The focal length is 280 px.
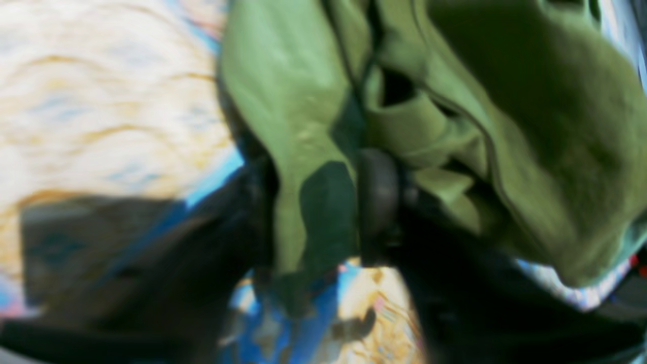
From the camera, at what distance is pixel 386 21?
0.356 feet

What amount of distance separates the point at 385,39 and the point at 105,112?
100 mm

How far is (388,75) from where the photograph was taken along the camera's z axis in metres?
0.109

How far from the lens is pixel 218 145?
96mm

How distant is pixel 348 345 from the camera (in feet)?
0.396

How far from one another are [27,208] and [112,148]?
0.025 m

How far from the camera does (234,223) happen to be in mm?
76

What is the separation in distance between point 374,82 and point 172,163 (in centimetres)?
7.8

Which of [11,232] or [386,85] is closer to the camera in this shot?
[11,232]

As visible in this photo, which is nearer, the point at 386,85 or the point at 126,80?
the point at 126,80

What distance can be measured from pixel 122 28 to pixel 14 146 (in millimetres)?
44

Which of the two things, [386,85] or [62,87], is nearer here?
[62,87]

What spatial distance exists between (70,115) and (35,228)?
0.105 ft

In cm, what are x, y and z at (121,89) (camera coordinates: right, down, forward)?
(-6.3, -2.9, 8.3)

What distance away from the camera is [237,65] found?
8.5 cm

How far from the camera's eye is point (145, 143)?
0.085 m

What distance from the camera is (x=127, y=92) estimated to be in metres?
0.083

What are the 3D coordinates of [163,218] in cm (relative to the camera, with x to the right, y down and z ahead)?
(-5.3, 1.1, 8.7)

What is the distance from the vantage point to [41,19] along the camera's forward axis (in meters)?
0.073

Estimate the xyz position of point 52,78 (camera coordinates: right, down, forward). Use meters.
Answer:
(-0.077, -0.030, 0.075)

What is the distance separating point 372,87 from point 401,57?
0.64 inches
